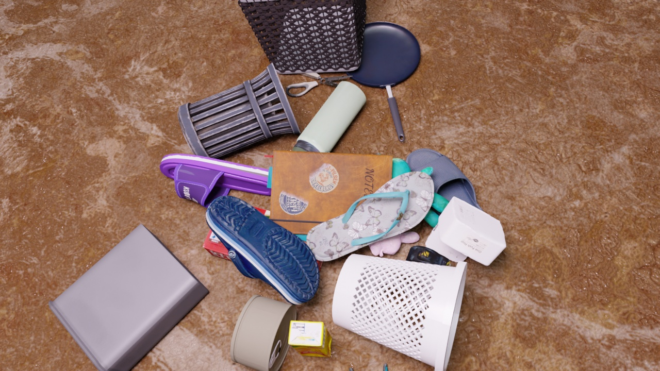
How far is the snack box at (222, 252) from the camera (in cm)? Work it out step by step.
Endpoints: (206, 251), (322, 262)
Real span ≈ 23.6 cm
Span in pixels = √((322 - 206)² + (262 - 251)²) = 117 px
Focal length ≈ 470 px
Distance from the camera = focal length · real span / span in pixels = 470 · 23.6 / 117 = 94.8 cm
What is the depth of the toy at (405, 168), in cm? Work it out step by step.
Endpoints: (392, 159), (445, 208)
Real span ≈ 14.3 cm
Span in pixels = √((445 - 392)² + (208 - 159)²) = 72 px
Distance from the camera = focal length · real span / span in pixels = 470 · 14.3 / 72 = 93.3 cm
